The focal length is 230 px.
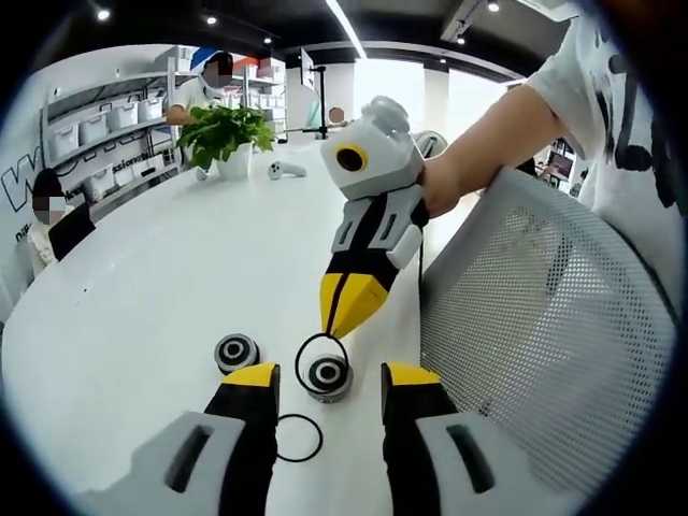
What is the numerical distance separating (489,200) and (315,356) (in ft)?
0.83

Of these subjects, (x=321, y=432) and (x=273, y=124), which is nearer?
(x=321, y=432)

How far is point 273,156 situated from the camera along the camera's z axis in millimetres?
1057

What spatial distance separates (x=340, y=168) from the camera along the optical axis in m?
0.18

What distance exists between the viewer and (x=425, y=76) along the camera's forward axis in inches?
138.10

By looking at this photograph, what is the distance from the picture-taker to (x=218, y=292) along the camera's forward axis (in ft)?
0.87

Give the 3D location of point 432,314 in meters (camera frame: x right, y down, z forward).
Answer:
(0.114, 0.065, 0.260)

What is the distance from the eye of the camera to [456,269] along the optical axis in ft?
0.83

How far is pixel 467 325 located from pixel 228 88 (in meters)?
3.87

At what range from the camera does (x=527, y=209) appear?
6.64 inches

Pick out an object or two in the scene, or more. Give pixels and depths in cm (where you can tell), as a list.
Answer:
- thin black rubber ring (324, 348)
- metal wheel (328, 374): 16.9 cm
- loose ring (298, 436)

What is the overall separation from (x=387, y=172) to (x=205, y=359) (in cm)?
24.3

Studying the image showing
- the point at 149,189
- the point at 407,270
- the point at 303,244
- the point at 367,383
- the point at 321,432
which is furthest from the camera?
the point at 149,189

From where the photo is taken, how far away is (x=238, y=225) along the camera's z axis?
0.42 meters

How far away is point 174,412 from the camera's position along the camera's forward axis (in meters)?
0.13

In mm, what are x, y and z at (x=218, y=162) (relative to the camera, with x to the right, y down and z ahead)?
(-440, -359, 688)

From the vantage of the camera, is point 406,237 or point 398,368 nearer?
point 398,368
